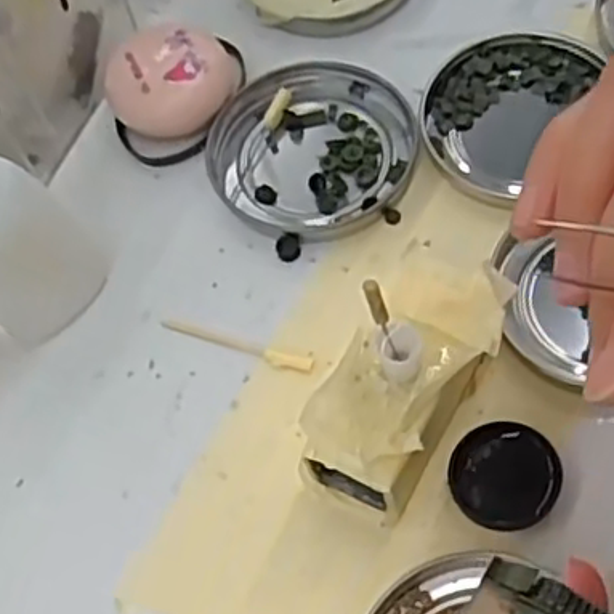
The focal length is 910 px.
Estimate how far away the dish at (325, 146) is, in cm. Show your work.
Edges: (204, 157), (417, 157)
True span ~ 8.2 cm
Span in pixels = 417 - 204 = 213 px
Distance from the camera = focal length * true span / span in pixels = 910 * 8.2 / 213 = 35.0 cm
